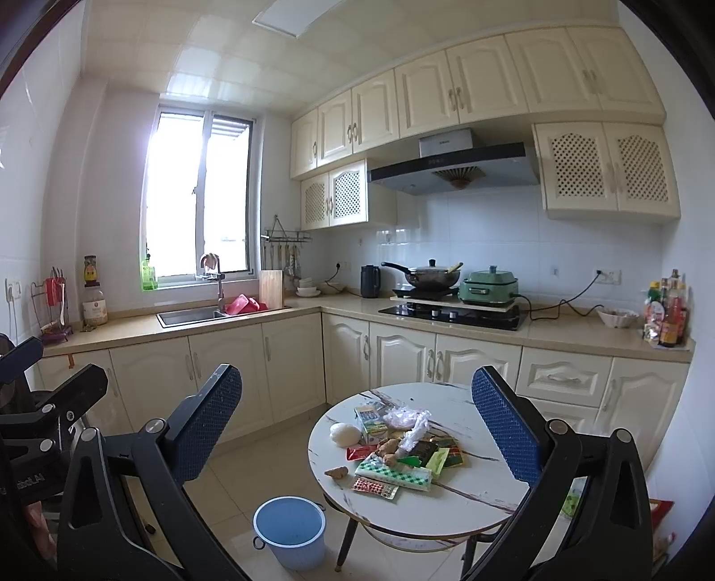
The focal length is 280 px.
Is it the spot at pixel (128,385) or the spot at pixel (311,370) that's closer to the camera?
Answer:
the spot at pixel (128,385)
Which lies at a shorter distance from the camera: the spot at pixel (413,128) or the spot at pixel (182,269)?
Answer:
the spot at pixel (413,128)
Which of the spot at pixel (558,130) or the spot at pixel (202,135) is the shorter distance from the camera?
Answer:
the spot at pixel (558,130)
how far away is the spot at pixel (128,385) from the spot at pixel (313,417)
(Unit: m)
Answer:
1.2 metres
What is the distance between the spot at pixel (413,128) and the spot at pixel (182,269), measured point to point? (Unit: m)
Answer:
1.8 metres
Depth to the spot at pixel (313,417), please. (Unit: m)
Answer:
1.8 metres
